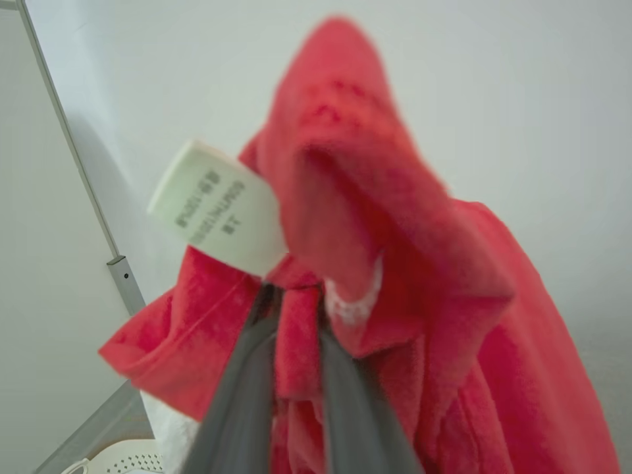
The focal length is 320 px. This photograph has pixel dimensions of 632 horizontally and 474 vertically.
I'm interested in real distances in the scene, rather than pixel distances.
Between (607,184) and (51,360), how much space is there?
3.410 feet

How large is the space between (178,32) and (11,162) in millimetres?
402

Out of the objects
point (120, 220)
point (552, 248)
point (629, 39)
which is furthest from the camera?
point (120, 220)

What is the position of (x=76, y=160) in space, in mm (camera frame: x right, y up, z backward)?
(-528, 169, -668)

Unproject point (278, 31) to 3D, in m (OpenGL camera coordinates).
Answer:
(-0.064, 0.352, -0.558)

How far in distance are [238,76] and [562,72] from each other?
0.51m

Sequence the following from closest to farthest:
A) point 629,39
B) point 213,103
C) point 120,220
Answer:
1. point 629,39
2. point 213,103
3. point 120,220

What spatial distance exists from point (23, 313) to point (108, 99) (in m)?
0.51

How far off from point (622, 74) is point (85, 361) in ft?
3.55

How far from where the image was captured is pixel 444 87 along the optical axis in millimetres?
511

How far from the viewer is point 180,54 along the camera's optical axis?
62.9cm

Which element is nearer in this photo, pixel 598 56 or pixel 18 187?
pixel 598 56

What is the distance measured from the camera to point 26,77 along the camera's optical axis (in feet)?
1.89

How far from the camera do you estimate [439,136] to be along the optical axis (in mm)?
537

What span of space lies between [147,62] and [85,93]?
22.6 cm

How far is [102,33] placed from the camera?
67.0cm

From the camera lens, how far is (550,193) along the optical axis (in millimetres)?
515

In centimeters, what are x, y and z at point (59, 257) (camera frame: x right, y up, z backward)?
(-54.5, -4.3, -63.3)

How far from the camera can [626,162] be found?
0.47m

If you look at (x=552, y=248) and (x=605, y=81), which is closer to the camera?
(x=605, y=81)

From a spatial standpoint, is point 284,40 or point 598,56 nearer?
point 598,56

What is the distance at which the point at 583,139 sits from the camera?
18.79 inches

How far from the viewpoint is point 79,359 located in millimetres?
668
